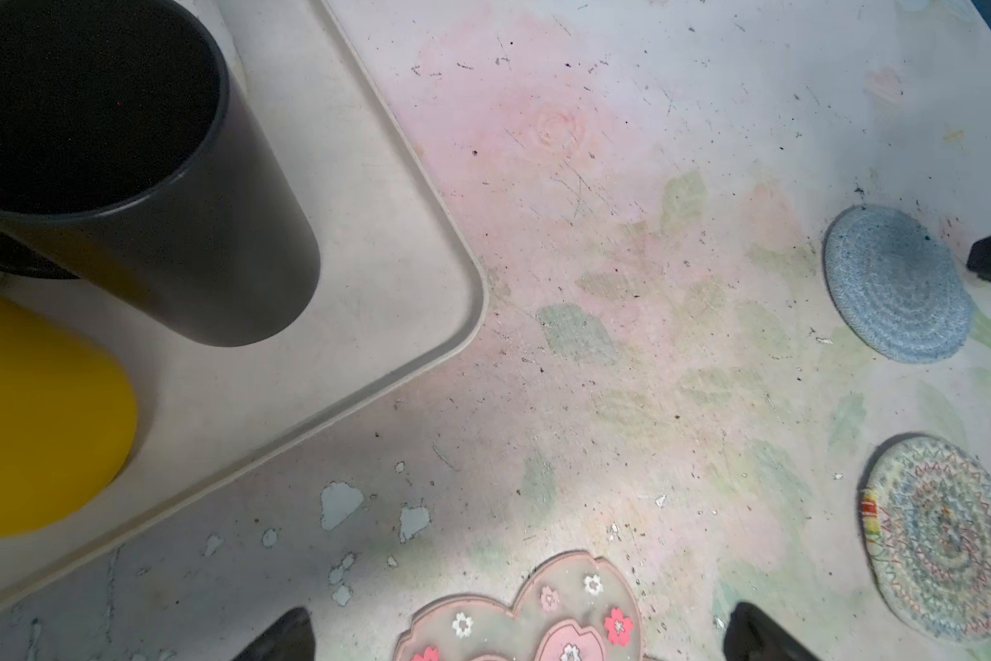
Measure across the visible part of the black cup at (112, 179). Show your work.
Physical size ≈ 8.1 cm
Edge pixels: (66, 269), (196, 18)
Size in the image = √((196 − 66)² + (269 − 18)²) = 283 px
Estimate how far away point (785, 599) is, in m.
0.23
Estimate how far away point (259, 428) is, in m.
0.20
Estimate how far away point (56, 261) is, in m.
0.13
